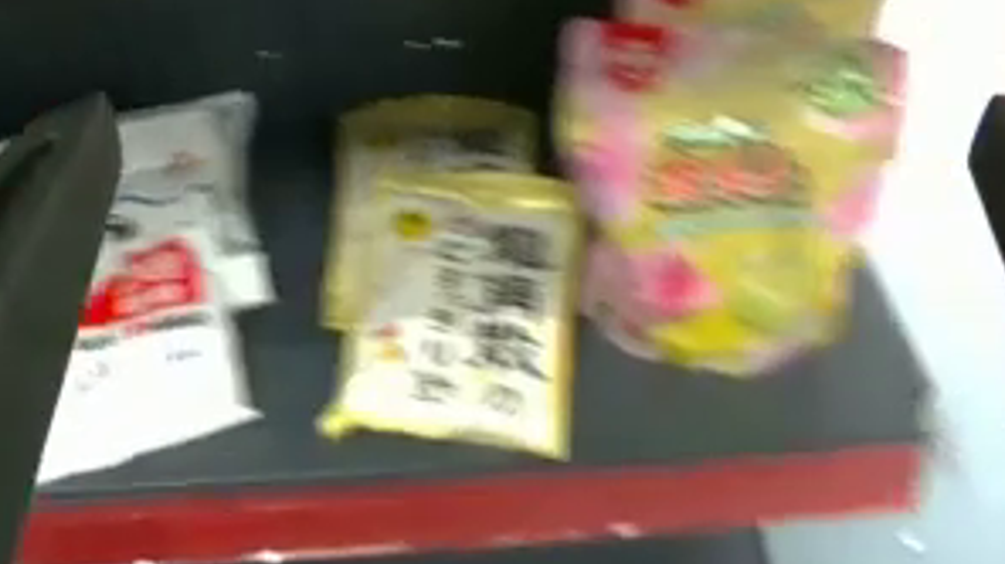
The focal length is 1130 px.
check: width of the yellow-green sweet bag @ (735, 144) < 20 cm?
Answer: yes
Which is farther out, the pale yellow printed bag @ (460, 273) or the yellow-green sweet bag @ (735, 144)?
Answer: the pale yellow printed bag
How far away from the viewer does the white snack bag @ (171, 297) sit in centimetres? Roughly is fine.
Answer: about 66 cm
